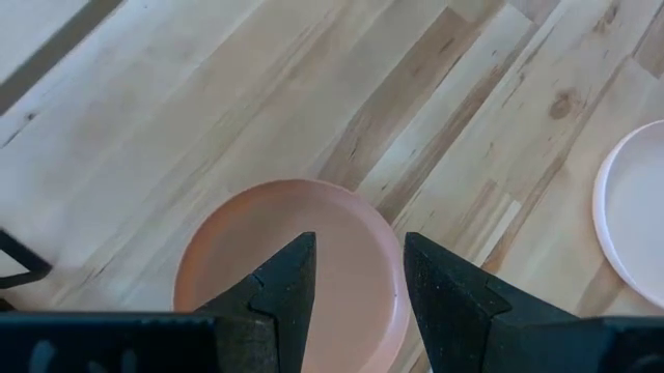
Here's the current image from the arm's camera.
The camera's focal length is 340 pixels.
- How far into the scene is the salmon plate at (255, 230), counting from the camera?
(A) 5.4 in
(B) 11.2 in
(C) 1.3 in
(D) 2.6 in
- B
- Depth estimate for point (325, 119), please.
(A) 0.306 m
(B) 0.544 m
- A
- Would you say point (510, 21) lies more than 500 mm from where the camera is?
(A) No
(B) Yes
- A
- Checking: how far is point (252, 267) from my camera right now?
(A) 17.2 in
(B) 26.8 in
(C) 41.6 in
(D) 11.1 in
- D
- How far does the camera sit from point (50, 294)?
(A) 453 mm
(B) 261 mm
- B
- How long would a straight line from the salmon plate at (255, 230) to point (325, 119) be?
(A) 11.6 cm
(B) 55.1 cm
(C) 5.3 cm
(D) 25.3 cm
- A
